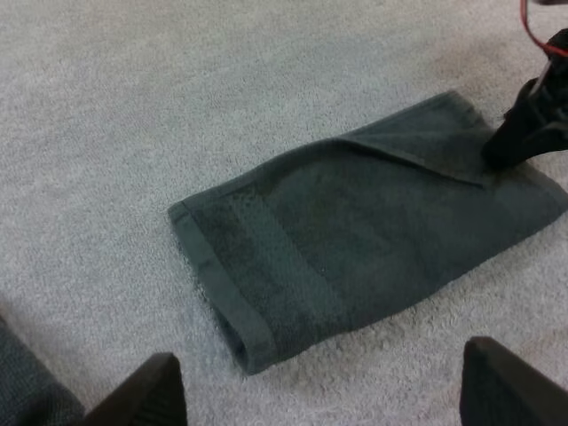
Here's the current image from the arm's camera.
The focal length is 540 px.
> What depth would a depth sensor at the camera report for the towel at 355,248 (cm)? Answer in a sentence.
In this image, the depth of the towel at 355,248 is roughly 40.2 centimeters.
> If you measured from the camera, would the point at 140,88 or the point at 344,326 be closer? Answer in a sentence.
Comparing how far the point at 140,88 and the point at 344,326 are from the camera, the nearer is the point at 344,326.
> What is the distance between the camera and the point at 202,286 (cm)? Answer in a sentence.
The range from the camera to the point at 202,286 is 36.5 centimeters.
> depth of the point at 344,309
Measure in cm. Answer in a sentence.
The z-distance from the camera to the point at 344,309 is 37.8 centimeters.
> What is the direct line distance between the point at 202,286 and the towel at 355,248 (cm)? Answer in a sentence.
The distance of the point at 202,286 from the towel at 355,248 is about 11.6 centimeters.
